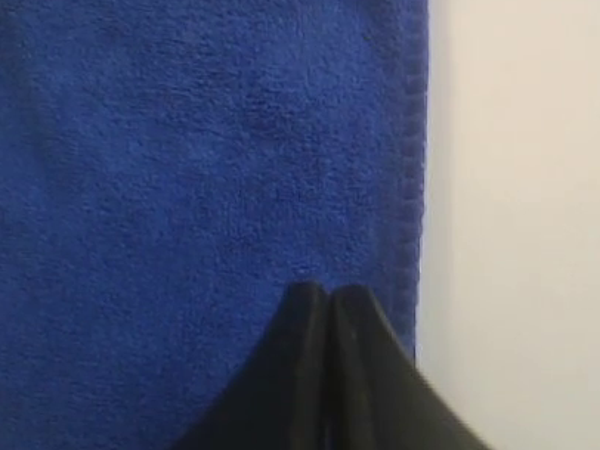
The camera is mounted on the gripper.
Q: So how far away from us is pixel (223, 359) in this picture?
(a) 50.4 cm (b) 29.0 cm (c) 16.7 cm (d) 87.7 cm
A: (c)
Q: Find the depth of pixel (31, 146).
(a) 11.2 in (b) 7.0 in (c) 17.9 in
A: (b)
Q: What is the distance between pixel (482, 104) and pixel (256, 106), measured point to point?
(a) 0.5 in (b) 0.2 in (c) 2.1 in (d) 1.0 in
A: (c)
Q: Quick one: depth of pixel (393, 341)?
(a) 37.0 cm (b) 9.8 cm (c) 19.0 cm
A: (b)
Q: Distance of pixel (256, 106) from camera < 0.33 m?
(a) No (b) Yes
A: (b)
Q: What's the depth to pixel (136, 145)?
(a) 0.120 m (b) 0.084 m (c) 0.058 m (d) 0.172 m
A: (d)
